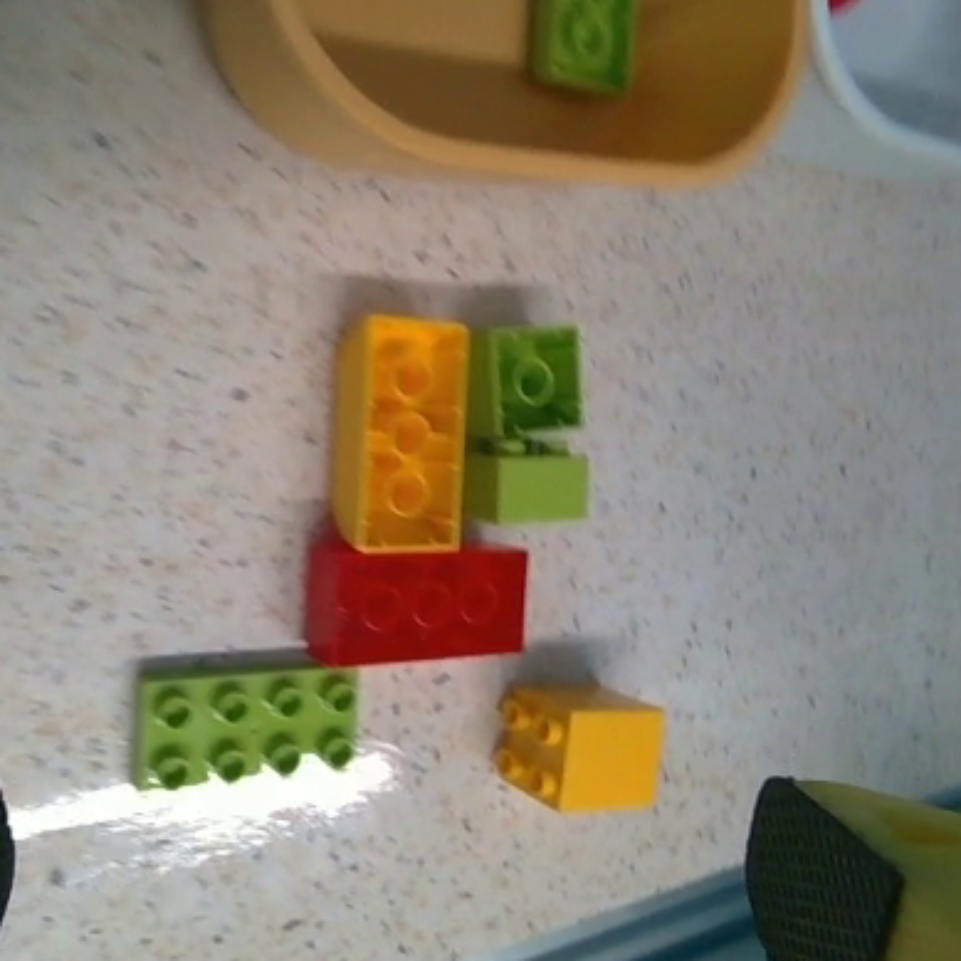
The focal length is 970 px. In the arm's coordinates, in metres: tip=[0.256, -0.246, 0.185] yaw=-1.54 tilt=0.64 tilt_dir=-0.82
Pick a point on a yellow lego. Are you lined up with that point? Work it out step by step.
Yellow lego: pixel (401, 364)
Where the gripper would land, going straight down: (48, 567)
Error right in the picture ≈ 0.090 m
Error up in the picture ≈ 0.052 m
Picture right, in the arm's axes = (cos(yaw), sin(yaw)) = (cos(-1.54), sin(-1.54)) = (0.031, -1.000)
Picture up, in the arm's axes = (-sin(yaw), cos(yaw)) = (1.000, 0.031)
Move = error right × picture right + error up × picture up = 0.090 × (0.031, -1.000) + 0.052 × (1.000, 0.031) = (0.055, -0.088) m
New position = tip + move = (0.256, -0.246) + (0.055, -0.088) = (0.311, -0.334) m
Length of the move = √(0.055² + (-0.088)²) = 0.104 m
Lined up (within 0.02 m)? 0.104 ≥ 0.02, so no
